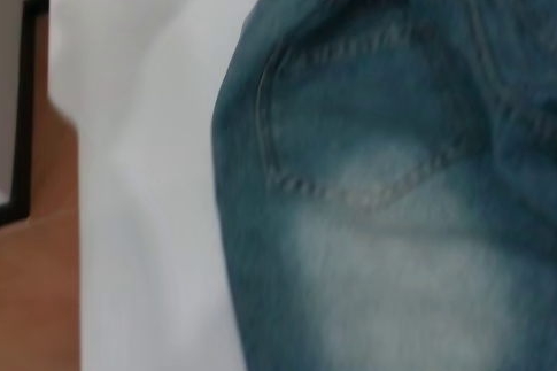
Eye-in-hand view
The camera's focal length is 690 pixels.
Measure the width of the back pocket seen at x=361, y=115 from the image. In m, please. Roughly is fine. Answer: Roughly 0.11 m.
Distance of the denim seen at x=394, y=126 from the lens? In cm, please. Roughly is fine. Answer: Roughly 39 cm.
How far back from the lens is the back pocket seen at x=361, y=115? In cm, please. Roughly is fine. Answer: Roughly 40 cm.
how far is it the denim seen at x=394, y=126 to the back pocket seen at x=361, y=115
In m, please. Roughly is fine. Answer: Roughly 0.02 m.
